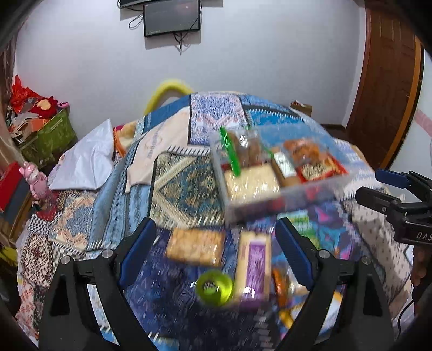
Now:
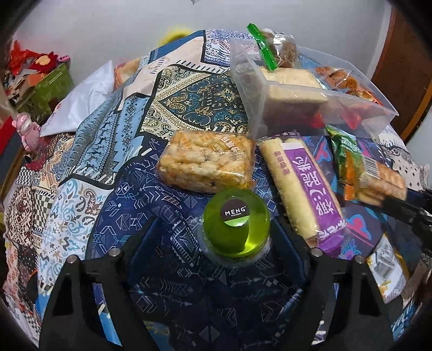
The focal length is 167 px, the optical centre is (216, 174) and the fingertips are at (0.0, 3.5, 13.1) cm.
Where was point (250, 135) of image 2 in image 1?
[225, 223]
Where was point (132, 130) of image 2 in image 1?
[141, 219]
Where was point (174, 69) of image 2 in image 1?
[166, 156]
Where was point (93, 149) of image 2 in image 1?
[112, 227]
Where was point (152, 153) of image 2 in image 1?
[160, 240]
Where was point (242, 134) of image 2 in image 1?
[216, 230]
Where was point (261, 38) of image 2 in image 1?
[229, 142]
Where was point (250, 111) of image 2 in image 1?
[224, 205]
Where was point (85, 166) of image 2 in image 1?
[109, 241]
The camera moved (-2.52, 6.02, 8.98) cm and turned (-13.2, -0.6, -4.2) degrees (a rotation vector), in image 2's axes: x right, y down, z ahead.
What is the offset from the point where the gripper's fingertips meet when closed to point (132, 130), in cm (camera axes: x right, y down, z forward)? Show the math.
Same point in image 1: (141, 219)
Lens distortion: too large to triangulate
Depth by eye ≈ 18.3 cm
Right of the camera ≈ -10.4 cm
Down from the camera ≈ -5.4 cm
Offset = (right, down, depth) - fingertips = (-10.4, -5.4, 18.3) - (0.0, 3.5, 13.1) = (-10.4, -8.9, 5.2) cm
Between the fingers? no
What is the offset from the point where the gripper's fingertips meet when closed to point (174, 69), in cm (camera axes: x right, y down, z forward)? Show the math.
Same point in image 1: (166, 156)
Lens distortion: too large to triangulate
Depth by eye ≈ 24.3 cm
Right of the camera ≈ -7.5 cm
Down from the camera ≈ -18.5 cm
Offset = (right, down, depth) - fingertips = (-7.5, -18.5, 24.3) - (0.0, 3.5, 13.1) = (-7.5, -22.0, 11.2) cm
Between the fingers? no
